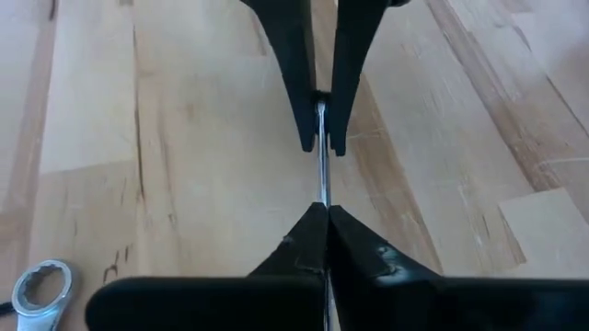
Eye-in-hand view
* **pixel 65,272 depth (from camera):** 120 millimeters
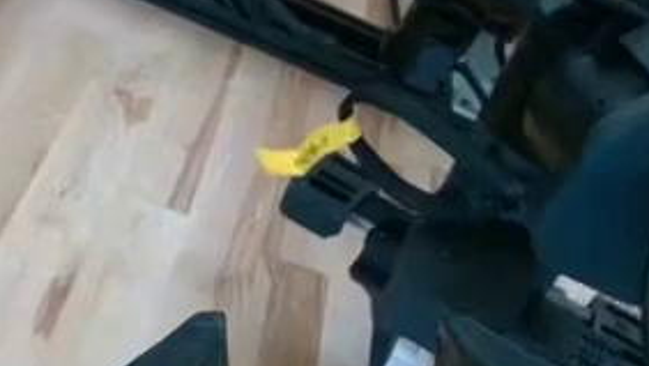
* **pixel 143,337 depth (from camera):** 359 millimeters
